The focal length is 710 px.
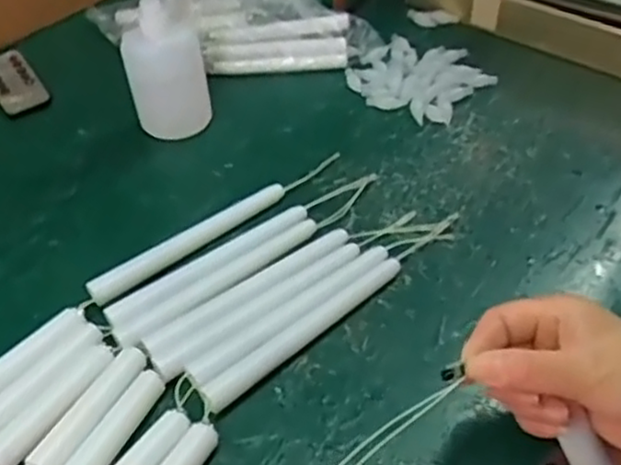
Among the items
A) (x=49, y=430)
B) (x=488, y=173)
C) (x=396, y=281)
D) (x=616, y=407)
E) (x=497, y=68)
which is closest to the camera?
(x=616, y=407)

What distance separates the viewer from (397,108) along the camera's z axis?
0.586 m

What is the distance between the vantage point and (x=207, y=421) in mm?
394

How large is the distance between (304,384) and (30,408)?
15.6cm

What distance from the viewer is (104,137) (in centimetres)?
57.6

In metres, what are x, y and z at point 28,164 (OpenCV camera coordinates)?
(-0.220, -0.053, 0.556)

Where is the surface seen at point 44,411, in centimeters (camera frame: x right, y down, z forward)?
(-15.0, 10.1, 40.3)

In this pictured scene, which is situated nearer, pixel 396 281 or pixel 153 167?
pixel 396 281

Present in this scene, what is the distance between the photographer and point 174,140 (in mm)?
569

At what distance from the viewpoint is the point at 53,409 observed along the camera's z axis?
1.329ft

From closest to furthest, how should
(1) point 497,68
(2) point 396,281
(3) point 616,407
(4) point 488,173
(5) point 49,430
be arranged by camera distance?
(3) point 616,407, (5) point 49,430, (2) point 396,281, (4) point 488,173, (1) point 497,68

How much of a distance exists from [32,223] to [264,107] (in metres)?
0.207

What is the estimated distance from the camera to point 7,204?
0.531 meters

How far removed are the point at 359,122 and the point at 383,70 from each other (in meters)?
0.064

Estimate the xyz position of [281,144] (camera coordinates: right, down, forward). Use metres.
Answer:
(-0.023, -0.071, 0.575)

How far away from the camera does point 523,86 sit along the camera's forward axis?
0.601 metres

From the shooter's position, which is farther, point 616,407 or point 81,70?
point 81,70

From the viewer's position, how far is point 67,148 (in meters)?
0.568

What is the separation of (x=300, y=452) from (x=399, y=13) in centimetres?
44.5

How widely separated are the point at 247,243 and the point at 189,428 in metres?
0.143

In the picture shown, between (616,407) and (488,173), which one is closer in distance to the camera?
(616,407)

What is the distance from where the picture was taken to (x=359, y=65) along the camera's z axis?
0.628 metres

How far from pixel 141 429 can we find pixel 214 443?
0.043 m
